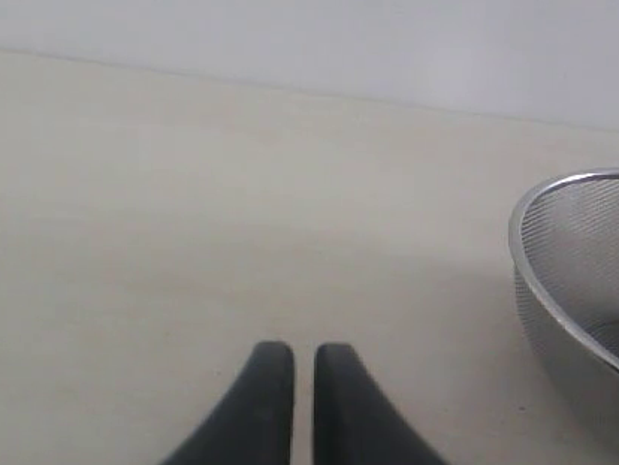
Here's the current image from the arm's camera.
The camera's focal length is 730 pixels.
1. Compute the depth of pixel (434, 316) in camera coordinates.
40.3 cm
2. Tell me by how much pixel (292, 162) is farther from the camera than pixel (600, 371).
24.2 cm
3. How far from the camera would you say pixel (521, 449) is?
33.2 cm
